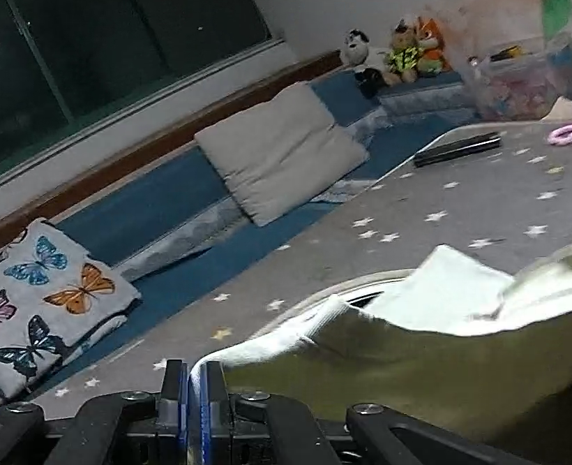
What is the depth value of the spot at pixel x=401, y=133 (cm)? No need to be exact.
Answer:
Approx. 233cm
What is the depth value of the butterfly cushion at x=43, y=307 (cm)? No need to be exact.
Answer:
Approx. 159cm
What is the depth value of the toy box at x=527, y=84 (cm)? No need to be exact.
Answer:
Approx. 168cm
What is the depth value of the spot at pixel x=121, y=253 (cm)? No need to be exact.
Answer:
Approx. 201cm
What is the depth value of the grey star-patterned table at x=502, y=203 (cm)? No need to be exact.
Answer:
Approx. 64cm
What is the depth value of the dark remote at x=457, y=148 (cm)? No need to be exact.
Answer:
Approx. 86cm
